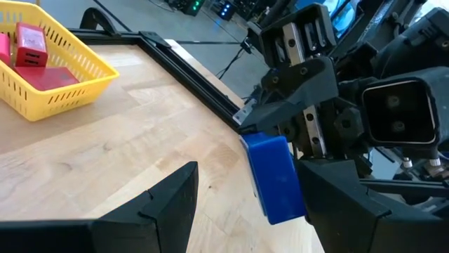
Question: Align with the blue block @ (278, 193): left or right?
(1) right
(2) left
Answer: (1) right

